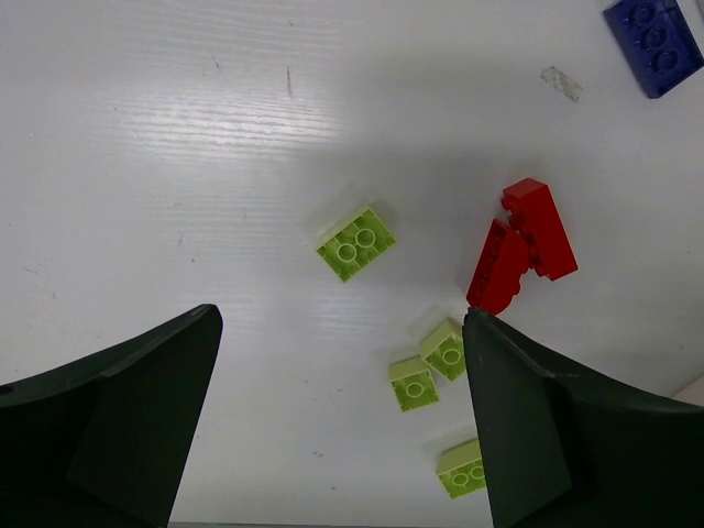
| closer to fingertips, the dark blue brick at (657,44) vs the lime brick at (356,243) | the lime brick |
